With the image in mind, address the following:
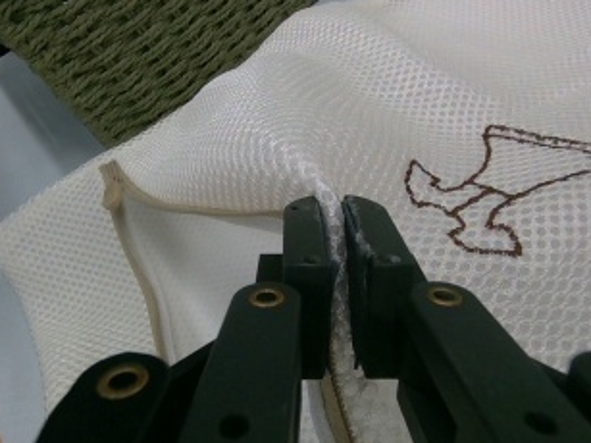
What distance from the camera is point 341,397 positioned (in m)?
0.09

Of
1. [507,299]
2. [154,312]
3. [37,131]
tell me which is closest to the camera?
[507,299]

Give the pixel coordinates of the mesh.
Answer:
(495, 104)

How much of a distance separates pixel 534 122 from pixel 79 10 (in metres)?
0.24

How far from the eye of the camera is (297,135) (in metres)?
0.15

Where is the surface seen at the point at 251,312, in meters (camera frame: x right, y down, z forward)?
(-0.007, 0.015, 0.069)

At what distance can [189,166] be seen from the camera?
0.570 ft

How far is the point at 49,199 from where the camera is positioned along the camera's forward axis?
21.5cm

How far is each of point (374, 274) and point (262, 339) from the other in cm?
2.6

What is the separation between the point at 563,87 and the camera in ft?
0.69

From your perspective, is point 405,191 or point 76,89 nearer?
point 405,191

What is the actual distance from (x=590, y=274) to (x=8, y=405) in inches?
10.79

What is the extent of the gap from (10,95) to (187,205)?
12.60 inches

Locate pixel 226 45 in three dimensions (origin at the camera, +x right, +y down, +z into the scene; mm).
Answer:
(-46, -118, 281)

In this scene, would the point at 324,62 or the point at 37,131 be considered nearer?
the point at 324,62

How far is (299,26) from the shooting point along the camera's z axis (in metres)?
0.22

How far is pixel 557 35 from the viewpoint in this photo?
0.738 ft

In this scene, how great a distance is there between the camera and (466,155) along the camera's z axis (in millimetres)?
181
